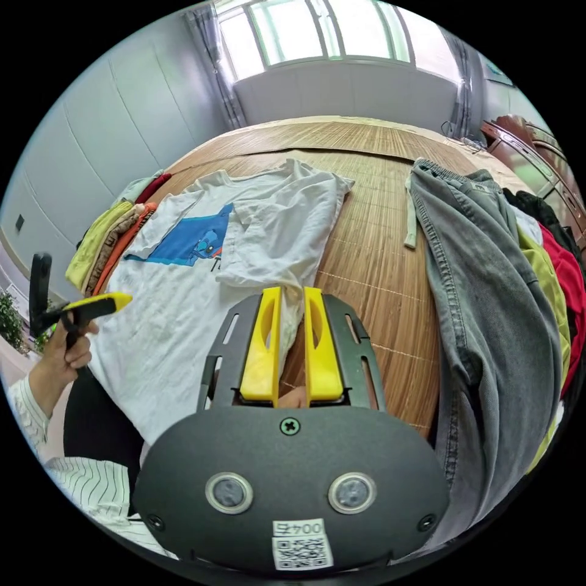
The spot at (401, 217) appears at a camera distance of 25.0 centimeters.
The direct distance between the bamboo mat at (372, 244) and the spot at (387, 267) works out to 4.5 centimeters.
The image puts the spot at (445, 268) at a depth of 15.8 centimeters.
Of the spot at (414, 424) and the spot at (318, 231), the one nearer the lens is the spot at (414, 424).
